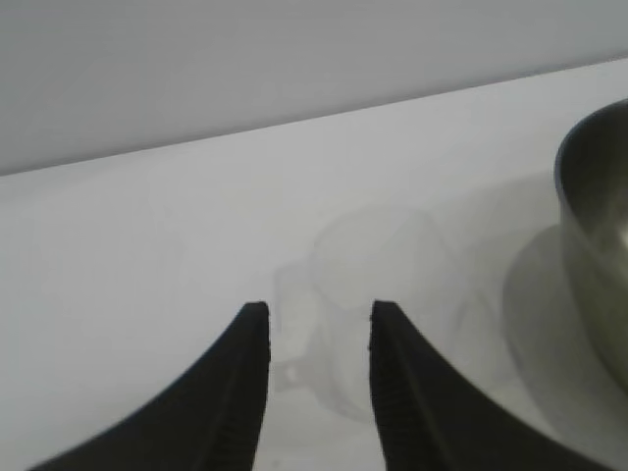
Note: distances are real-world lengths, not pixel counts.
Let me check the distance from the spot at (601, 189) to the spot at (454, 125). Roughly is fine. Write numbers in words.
nineteen centimetres
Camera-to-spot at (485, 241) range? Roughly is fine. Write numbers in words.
thirty-three centimetres
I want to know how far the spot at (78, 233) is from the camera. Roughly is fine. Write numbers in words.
thirty-seven centimetres
